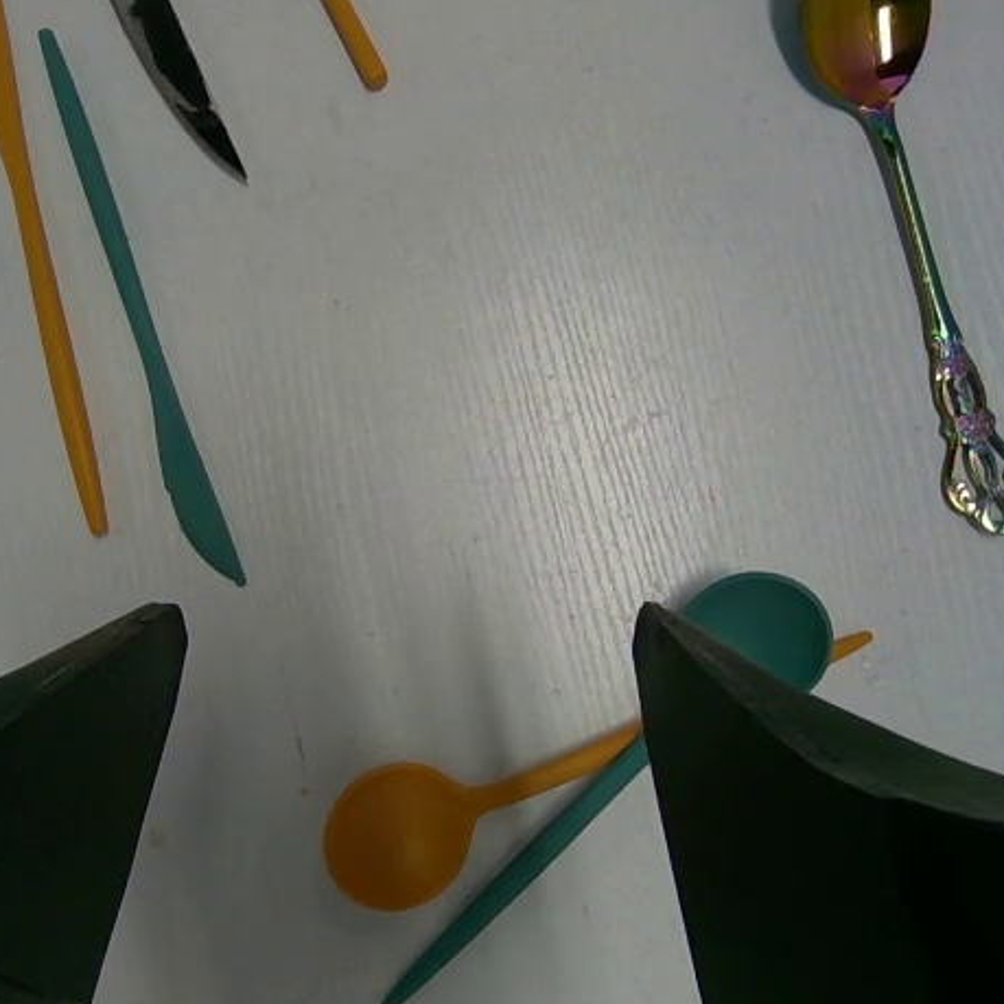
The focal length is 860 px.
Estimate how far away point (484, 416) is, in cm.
26.9
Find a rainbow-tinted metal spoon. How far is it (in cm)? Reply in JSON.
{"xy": [867, 40], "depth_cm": 25.7}
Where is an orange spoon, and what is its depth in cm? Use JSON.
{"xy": [401, 827], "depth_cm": 25.2}
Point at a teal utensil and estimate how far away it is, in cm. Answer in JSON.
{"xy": [182, 467], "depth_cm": 27.0}
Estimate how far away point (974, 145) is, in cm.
27.0
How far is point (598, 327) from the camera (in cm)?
27.0
